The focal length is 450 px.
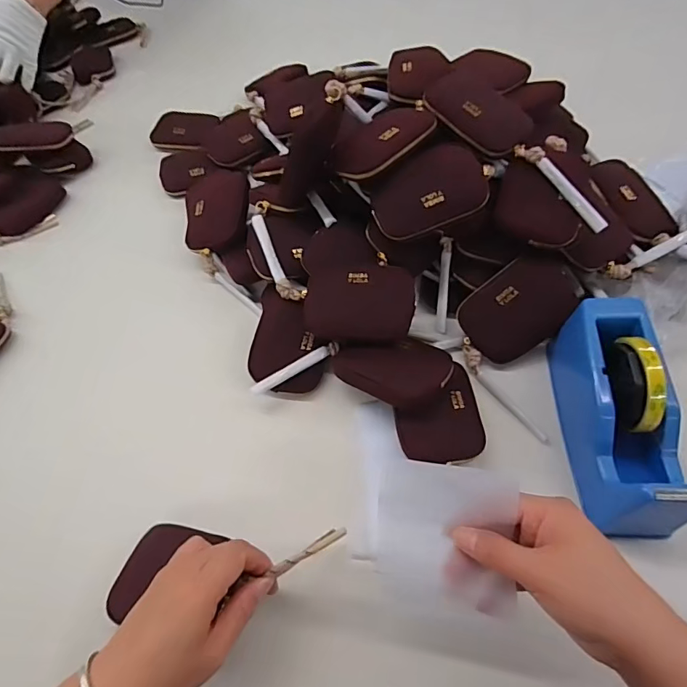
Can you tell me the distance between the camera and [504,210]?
477 mm

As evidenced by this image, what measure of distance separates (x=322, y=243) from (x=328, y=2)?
958mm

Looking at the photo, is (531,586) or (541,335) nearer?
(531,586)

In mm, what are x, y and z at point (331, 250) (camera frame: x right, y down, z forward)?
(-13, -104, 509)

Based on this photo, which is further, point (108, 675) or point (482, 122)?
point (482, 122)

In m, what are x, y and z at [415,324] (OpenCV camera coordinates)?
(0.088, -0.022, 0.550)

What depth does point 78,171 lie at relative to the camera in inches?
29.75

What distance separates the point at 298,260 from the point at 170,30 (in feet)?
2.891

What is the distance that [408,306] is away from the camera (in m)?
0.476

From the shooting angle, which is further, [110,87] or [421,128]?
[110,87]

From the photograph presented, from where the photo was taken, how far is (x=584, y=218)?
45.6cm

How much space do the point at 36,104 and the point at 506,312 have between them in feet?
3.089

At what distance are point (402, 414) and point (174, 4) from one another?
1.142m

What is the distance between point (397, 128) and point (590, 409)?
337mm

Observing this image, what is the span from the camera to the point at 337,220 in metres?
0.529

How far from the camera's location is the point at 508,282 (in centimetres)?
48.5

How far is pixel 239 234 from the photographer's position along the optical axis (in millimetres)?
594

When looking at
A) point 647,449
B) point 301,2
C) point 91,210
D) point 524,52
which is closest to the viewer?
point 647,449

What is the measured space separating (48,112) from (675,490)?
1.123 m

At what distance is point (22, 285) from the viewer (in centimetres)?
63.5

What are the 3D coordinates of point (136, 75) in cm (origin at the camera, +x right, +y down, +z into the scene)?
(-44.3, -57.3, 97.0)

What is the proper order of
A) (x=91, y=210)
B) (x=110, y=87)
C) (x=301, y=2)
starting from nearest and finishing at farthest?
(x=91, y=210), (x=110, y=87), (x=301, y=2)

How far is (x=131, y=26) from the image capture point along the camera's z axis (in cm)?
105.7
